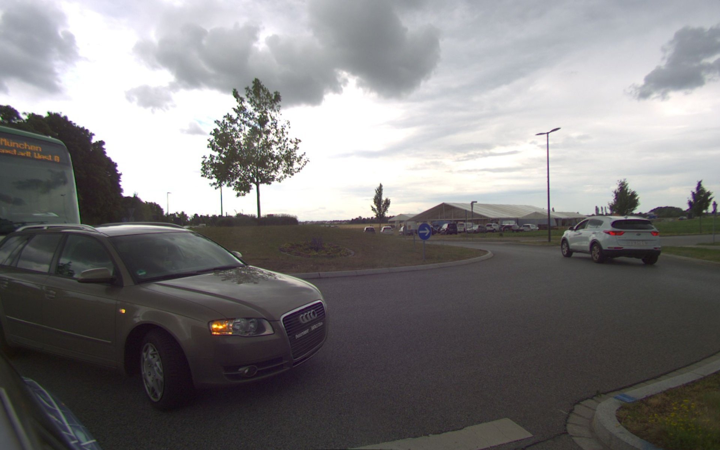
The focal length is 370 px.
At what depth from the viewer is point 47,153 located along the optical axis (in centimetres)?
702

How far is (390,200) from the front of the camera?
4006 centimetres

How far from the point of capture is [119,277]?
5085 millimetres

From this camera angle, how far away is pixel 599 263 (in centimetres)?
1297

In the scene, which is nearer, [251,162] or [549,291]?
[549,291]

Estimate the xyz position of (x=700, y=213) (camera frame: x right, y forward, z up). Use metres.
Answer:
(40.62, 43.90, 1.21)

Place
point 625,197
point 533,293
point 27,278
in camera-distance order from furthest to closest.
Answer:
point 625,197 > point 533,293 > point 27,278

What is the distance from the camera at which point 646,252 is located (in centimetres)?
1175

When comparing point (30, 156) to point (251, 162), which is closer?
point (30, 156)

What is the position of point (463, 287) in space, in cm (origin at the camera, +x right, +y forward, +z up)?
(237, 815, -134)

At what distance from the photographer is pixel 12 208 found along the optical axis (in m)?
7.63

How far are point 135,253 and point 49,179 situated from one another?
403 centimetres

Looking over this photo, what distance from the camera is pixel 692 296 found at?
7001mm

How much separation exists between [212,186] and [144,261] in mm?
16415

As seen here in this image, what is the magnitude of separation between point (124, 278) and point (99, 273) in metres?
1.20

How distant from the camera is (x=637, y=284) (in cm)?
840

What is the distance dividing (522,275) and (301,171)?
13513mm

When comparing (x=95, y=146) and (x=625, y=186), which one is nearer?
(x=625, y=186)

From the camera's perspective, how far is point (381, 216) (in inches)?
1574

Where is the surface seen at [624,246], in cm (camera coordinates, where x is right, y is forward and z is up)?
(859, 1190, -72)

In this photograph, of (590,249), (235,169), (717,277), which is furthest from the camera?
(235,169)

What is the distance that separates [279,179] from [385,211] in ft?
64.7

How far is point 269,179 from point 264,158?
3.96 feet
